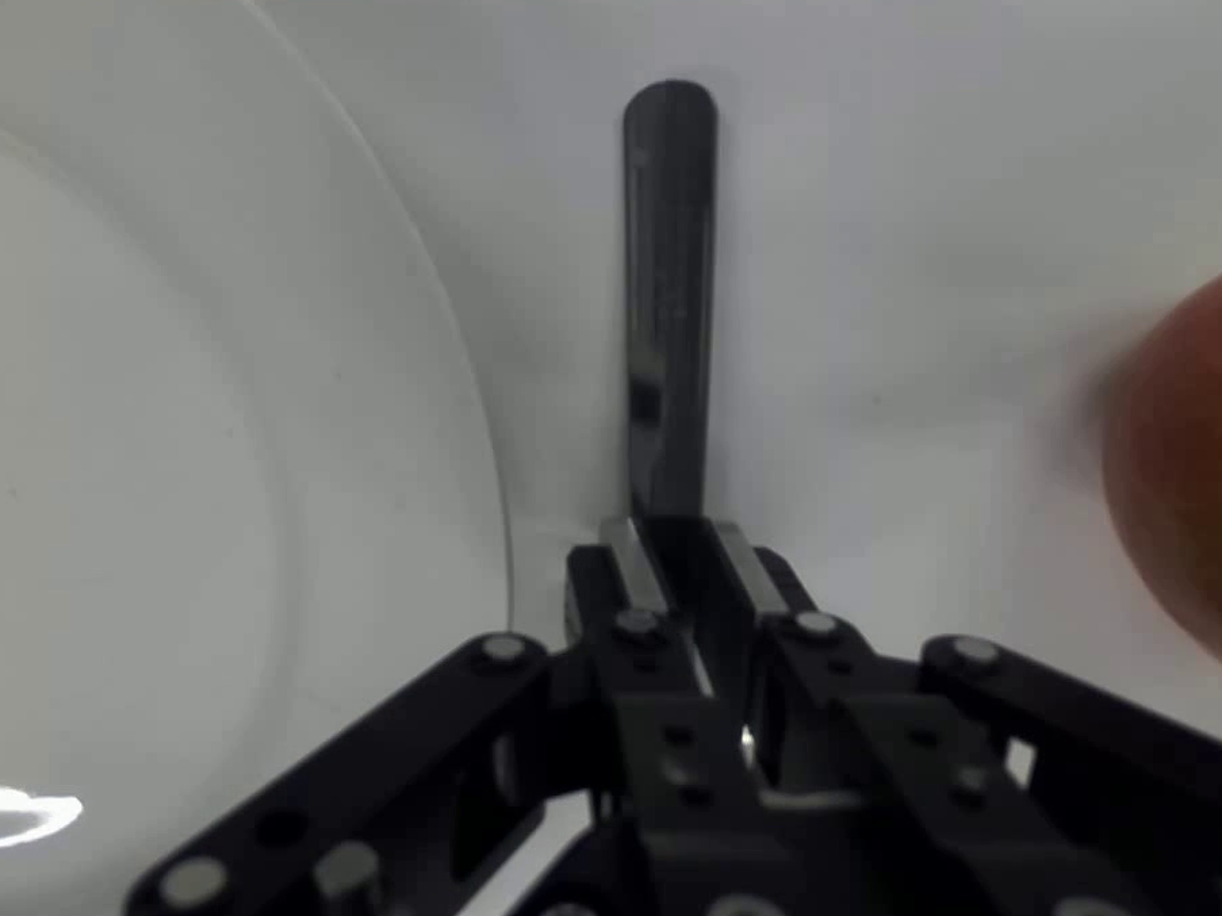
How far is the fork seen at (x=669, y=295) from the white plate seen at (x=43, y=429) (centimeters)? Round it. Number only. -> 12
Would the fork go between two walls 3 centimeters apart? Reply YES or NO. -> YES.
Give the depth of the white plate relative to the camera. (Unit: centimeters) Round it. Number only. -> 18
